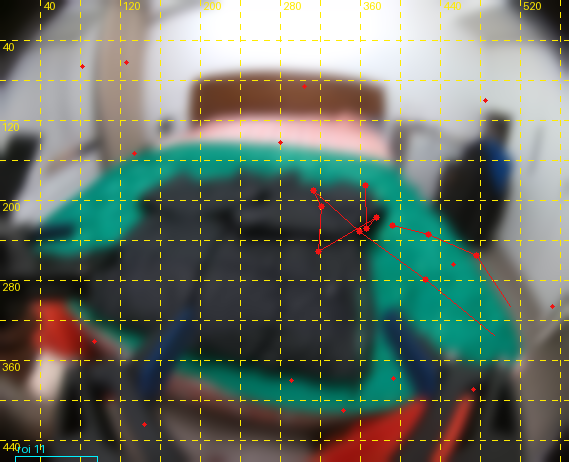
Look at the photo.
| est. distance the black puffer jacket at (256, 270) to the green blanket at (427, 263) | 35.4 cm. |
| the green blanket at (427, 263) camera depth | 39.8 cm. |
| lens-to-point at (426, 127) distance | 158.4 cm. |
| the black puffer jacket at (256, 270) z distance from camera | 30.2 cm. |
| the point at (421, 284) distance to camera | 34.7 cm. |
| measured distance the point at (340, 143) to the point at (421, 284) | 137.9 cm. |
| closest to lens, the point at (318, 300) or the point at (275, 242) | The point at (318, 300). |
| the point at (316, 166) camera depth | 89.8 cm. |
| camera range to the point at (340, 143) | 146.2 cm. |
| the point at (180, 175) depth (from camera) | 55.7 cm. |
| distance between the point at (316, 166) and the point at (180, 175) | 56.6 cm. |
